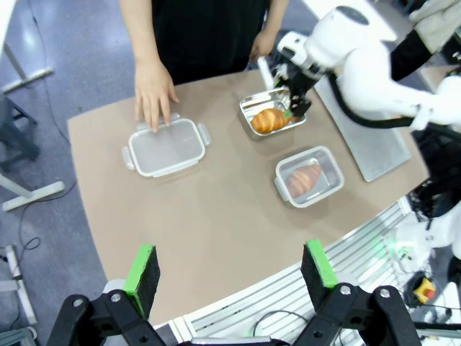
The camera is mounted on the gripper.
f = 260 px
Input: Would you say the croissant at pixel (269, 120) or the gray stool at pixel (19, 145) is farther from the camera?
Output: the gray stool
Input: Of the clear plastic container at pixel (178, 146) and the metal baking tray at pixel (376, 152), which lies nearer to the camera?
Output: the clear plastic container
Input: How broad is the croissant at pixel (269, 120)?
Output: about 6.6 centimeters
